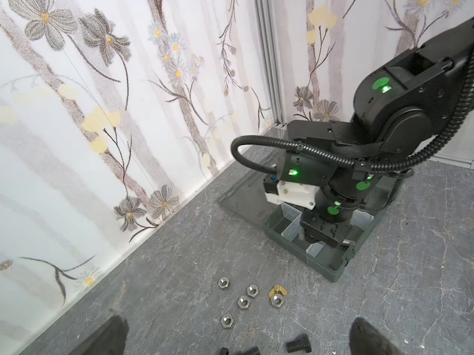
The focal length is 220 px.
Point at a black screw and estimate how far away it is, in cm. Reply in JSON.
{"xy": [300, 344], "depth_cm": 37.9}
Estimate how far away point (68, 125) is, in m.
0.488
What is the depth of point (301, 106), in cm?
85.6
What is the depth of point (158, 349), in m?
0.437
